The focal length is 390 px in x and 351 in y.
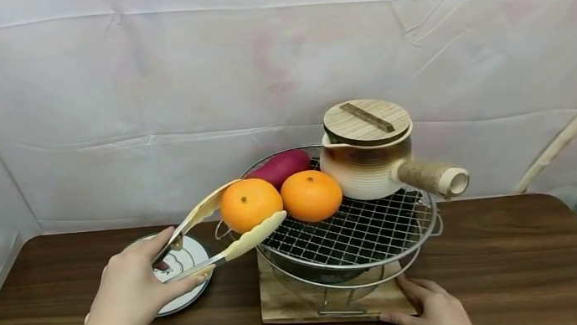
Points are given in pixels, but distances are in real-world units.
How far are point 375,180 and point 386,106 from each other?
10.3 cm

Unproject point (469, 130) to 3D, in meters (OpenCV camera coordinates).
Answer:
(0.266, -0.053, 0.650)

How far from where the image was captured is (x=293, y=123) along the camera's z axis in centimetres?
60.1

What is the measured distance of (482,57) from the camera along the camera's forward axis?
0.558m

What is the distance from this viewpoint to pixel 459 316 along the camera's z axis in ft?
1.656

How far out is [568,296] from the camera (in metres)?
0.619

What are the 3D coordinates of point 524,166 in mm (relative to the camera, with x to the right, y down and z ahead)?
(383, 9, 733)

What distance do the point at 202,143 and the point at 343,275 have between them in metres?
0.296

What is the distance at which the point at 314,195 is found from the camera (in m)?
0.482

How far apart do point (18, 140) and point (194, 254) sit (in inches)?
13.65

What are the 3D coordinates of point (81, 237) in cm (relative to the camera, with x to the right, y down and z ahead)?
(-42.2, 17.2, 73.9)

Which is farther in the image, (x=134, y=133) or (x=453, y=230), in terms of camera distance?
(x=453, y=230)

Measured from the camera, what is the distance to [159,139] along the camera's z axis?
574 millimetres

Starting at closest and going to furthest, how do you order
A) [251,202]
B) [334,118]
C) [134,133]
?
[251,202] → [334,118] → [134,133]

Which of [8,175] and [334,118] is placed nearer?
[334,118]

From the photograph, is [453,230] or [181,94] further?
[453,230]

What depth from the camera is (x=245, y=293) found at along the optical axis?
2.022 ft

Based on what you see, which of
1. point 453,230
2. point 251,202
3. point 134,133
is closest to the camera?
point 251,202

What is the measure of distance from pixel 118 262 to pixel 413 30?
0.459m

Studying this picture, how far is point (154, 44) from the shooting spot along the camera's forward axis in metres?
0.472

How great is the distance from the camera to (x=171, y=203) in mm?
683

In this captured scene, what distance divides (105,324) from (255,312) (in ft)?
0.983

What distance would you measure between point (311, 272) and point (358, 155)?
207 millimetres
